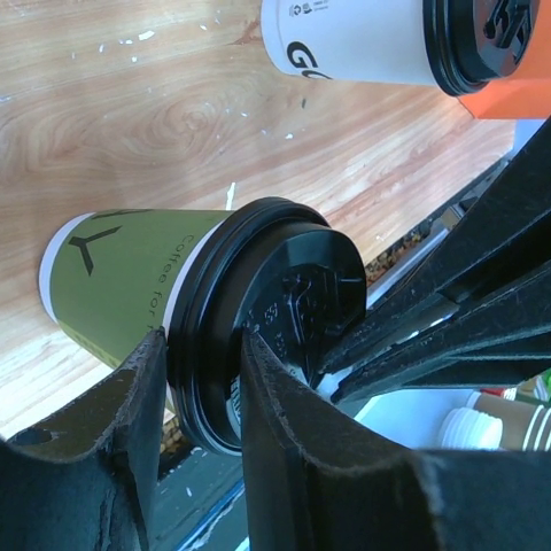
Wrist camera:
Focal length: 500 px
To reach the cup near 449,45, the hand has to go right.
The left-right offset of the bare black lid with respect to the end effector is 11.6 centimeters to the right.
Ignoring sideways offset, the cup near 449,45 is ahead of the fingertips along the tool axis by 13.5 centimeters.
The approach-axis offset between the TCP and the bare black lid is 13.5 centimeters.
